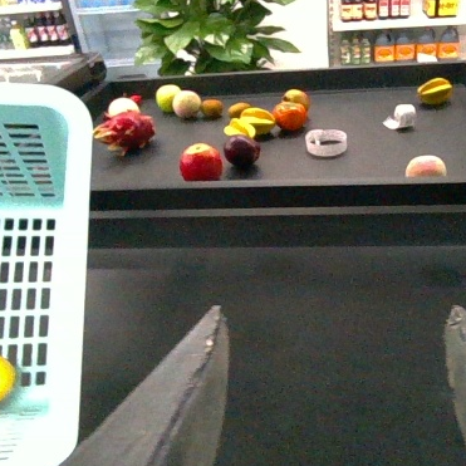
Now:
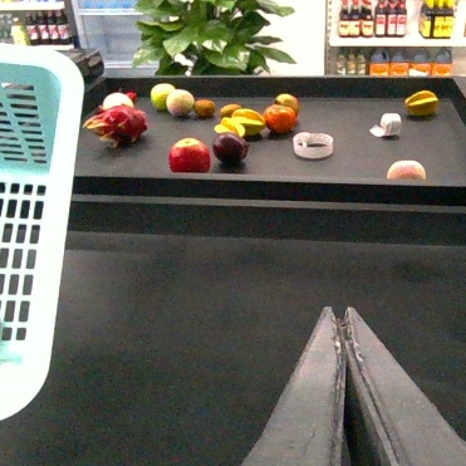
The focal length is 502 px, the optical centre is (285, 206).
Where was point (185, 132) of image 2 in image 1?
[194, 135]
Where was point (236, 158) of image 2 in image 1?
[249, 162]
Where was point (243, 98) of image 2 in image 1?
[249, 95]
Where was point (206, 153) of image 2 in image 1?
[218, 159]
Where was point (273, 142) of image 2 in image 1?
[284, 141]
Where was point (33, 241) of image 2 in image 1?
[46, 279]
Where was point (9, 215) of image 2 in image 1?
[19, 253]
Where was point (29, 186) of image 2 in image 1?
[38, 221]
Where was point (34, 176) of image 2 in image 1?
[43, 210]
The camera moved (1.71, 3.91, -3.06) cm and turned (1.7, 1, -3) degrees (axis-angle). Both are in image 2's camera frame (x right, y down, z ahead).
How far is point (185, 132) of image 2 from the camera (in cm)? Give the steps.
In image 1: (194, 135)
Lens distortion: small
Without the rotation = (194, 135) rotated by (-1.7, -1, 3) degrees = (189, 145)
Parallax in y = 145 − 132 = 13 px
Pixels from centre = 145 − 206 = -61 px
Depth = (focal length × move down − pixels from centre × move ahead) ÷ parallax = (502 × 3.91 − (-61) × (-3.06)) ÷ 13 = (1962.82 − 186.66) ÷ 13 = 1776.16 ÷ 13 = 136.6 cm
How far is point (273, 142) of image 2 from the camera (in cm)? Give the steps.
In image 1: (284, 141)
Lens distortion: small
Without the rotation = (284, 141) rotated by (-1.7, -1, 3) degrees = (278, 156)
Parallax in y = 156 − 142 = 14 px
Pixels from centre = 156 − 206 = -50 px
Depth = (focal length × move down − pixels from centre × move ahead) ÷ parallax = (502 × 3.91 − (-50) × (-3.06)) ÷ 14 = (1962.82 − 153) ÷ 14 = 1809.82 ÷ 14 = 129.3 cm
